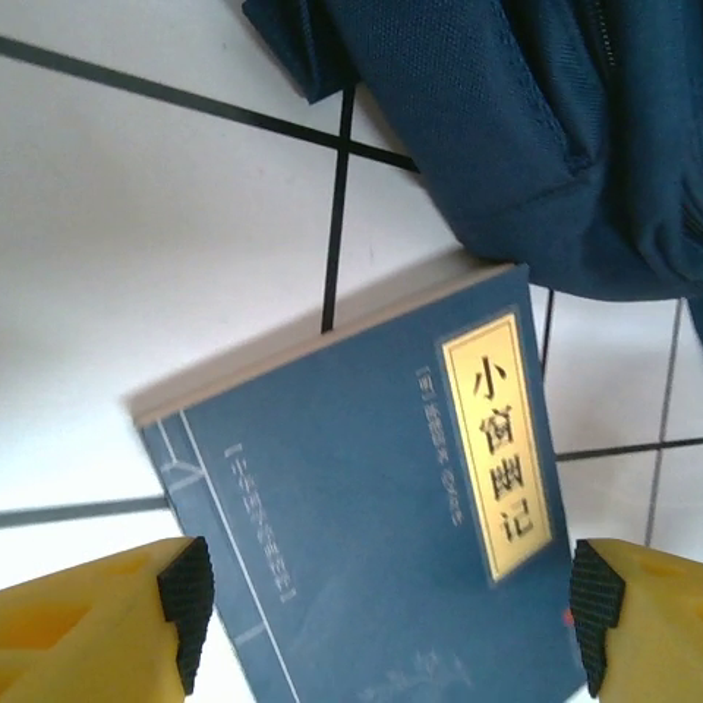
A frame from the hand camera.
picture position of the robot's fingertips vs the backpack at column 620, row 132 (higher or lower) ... Lower.
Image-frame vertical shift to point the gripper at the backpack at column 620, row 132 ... Up.
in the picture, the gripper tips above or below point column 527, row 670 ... Above.
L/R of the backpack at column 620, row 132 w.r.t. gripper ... Right.
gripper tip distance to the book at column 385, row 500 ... 8.3 cm.
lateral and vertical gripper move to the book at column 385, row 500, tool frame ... Left 0.1 cm, down 4.5 cm.
